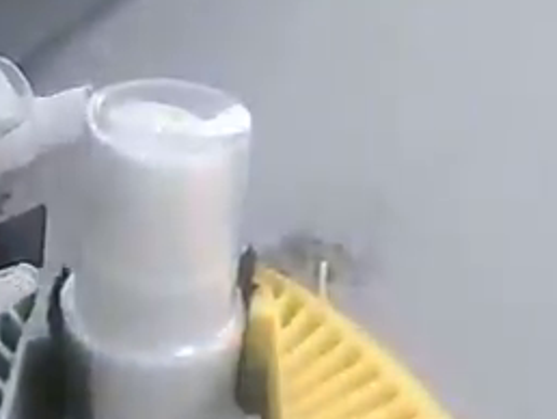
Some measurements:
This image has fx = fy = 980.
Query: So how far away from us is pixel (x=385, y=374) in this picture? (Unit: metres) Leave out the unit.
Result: 0.110
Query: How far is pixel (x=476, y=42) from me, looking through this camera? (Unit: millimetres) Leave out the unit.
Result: 888
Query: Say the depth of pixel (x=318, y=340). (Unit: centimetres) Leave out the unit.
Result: 11.6
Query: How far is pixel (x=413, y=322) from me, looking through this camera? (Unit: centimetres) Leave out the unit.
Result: 82.5
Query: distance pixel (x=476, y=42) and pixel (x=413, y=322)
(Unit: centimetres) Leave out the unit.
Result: 26.0
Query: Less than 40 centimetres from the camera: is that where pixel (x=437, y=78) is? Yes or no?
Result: no
